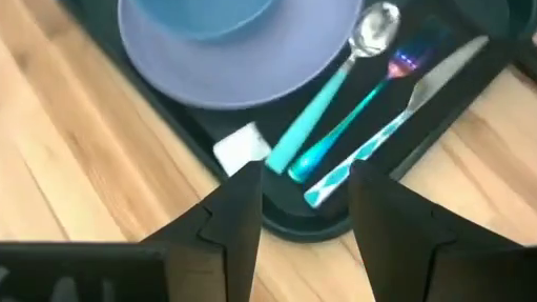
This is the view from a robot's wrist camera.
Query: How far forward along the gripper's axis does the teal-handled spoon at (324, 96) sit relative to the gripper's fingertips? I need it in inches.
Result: 8.5 in
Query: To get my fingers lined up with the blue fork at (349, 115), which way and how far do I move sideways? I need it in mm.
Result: right: 60 mm
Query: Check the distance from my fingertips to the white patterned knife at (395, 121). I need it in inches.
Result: 9.0 in
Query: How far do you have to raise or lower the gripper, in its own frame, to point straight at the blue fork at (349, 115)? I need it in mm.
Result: down: 58 mm
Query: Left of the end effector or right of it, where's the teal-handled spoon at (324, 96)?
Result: right
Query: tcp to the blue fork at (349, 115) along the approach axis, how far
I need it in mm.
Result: 207 mm
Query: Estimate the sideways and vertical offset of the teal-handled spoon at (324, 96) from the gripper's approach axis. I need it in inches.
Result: right: 1.5 in and down: 1.7 in
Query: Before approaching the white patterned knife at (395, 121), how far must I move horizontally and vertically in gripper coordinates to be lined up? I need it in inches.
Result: right: 4.0 in and down: 2.4 in
